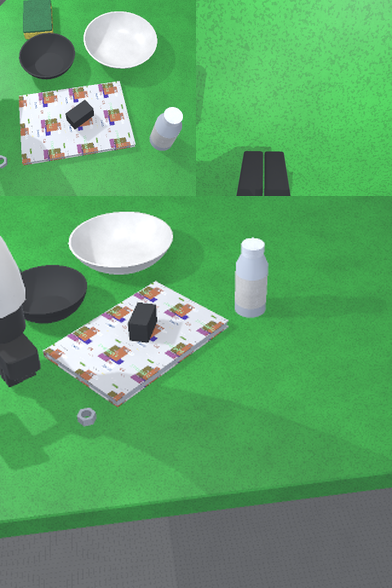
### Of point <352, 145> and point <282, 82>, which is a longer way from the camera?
point <352, 145>

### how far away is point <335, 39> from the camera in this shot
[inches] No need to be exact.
3

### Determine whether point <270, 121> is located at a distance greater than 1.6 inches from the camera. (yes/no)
yes

